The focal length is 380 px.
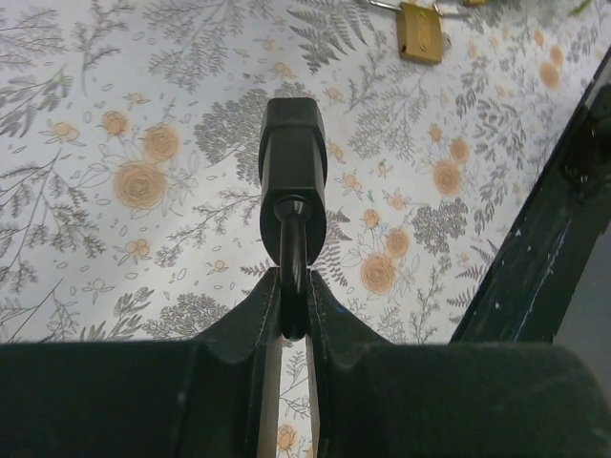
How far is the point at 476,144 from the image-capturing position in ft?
1.49

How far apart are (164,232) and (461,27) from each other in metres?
0.44

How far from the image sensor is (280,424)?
0.33 metres

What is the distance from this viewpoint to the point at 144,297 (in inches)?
11.76

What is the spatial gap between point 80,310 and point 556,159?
586mm

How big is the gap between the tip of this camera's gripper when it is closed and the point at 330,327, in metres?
0.06

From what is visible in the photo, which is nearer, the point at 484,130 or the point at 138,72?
the point at 138,72

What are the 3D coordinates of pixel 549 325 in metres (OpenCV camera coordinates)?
(0.311, 0.116, 0.458)

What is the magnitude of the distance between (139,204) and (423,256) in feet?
0.94

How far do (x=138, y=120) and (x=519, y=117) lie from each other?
466 mm

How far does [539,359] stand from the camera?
3.3cm

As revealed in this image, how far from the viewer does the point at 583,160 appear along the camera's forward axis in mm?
514

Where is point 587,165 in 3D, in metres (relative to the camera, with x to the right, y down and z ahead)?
(0.403, -0.093, 0.515)

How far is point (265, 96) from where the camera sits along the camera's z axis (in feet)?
1.18

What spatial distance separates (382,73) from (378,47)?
0.105 feet

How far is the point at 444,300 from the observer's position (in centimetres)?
40.5

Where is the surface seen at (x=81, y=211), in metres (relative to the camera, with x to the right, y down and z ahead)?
(-0.169, -0.017, 0.290)

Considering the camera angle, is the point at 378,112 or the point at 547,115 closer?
the point at 378,112

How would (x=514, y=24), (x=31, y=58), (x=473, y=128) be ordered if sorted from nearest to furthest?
(x=31, y=58)
(x=473, y=128)
(x=514, y=24)

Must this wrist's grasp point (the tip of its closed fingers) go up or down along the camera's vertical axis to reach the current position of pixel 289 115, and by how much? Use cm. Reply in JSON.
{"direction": "up", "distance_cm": 6.3}

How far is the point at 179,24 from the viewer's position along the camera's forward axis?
33.7 cm

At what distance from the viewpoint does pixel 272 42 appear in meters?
0.37

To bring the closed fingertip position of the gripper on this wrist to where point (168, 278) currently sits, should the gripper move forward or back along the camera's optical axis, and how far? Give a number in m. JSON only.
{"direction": "forward", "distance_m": 0.158}

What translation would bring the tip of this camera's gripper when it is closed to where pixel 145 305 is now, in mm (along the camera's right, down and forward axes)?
(-121, 41, 149)

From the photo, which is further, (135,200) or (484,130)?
(484,130)

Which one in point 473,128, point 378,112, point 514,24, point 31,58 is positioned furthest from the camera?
point 514,24

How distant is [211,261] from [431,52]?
1.118 feet
